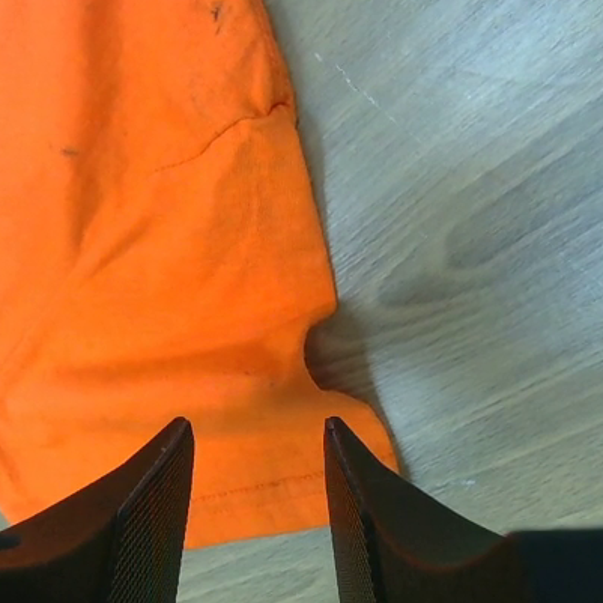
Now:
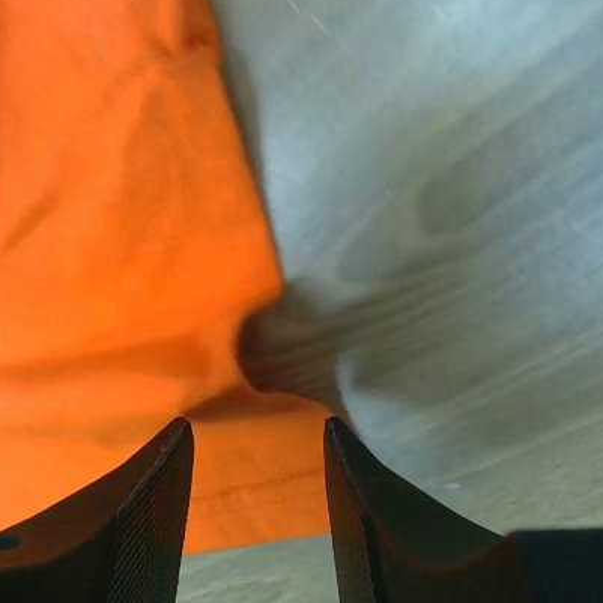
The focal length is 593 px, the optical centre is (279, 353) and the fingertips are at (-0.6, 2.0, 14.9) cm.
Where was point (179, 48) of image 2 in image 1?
[267, 109]
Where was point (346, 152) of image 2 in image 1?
[389, 200]
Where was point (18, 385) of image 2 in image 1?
[98, 385]
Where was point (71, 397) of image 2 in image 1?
[145, 395]
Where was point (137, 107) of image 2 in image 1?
[228, 154]
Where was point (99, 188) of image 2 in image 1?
[189, 218]
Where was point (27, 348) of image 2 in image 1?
[109, 352]
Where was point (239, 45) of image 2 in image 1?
[307, 113]
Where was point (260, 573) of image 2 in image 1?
[297, 561]
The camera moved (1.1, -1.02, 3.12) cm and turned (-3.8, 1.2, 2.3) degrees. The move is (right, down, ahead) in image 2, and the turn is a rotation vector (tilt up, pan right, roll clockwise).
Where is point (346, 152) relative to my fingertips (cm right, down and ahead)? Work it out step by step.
In image 1: (389, 200)
Lens distortion: small
Without the rotation = (389, 200) rotated by (3.8, -1.2, -2.3) degrees = (371, 154)
Parallax in x = 371 - 346 = 25 px
Pixels from centre = 371 - 279 = 92 px
Depth = (focal length * move right - pixels from centre * move ahead) / parallax = (593 * 1.1 - 92 * 3.12) / 25 = (652.3 - 287.04) / 25 = 365.26 / 25 = 14.6 cm
Right of the camera = (x - centre x) * depth / focal length = (346 - 279) * 14.6 / 593 = 1.6 cm
Down from the camera = (y - centre y) * depth / focal length = (152 - 353) * 14.6 / 593 = -4.9 cm
From the fingertips = (right, down, depth) - fingertips = (1.6, -4.9, 14.6) - (-0.6, 2.0, 14.9) = (2.2, -6.9, -0.3) cm
Between the fingers? no
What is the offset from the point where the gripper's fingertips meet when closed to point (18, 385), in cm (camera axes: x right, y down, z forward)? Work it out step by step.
In image 1: (98, 385)
Lens distortion: small
Without the rotation = (98, 385) rotated by (3.8, -1.2, -2.3) degrees = (85, 353)
Parallax in x = 85 - 18 = 67 px
Pixels from centre = 85 - 279 = -194 px
Depth = (focal length * move right - pixels from centre * move ahead) / parallax = (593 * 1.1 - (-194) * 3.12) / 67 = (652.3 - (-605.28)) / 67 = 1257.58 / 67 = 18.8 cm
Right of the camera = (x - centre x) * depth / focal length = (18 - 279) * 18.8 / 593 = -8.3 cm
Down from the camera = (y - centre y) * depth / focal length = (385 - 353) * 18.8 / 593 = 1.0 cm
From the fingertips = (right, down, depth) - fingertips = (-8.3, 1.0, 18.8) - (-0.6, 2.0, 14.9) = (-7.7, -1.0, 3.9) cm
Between the fingers? no
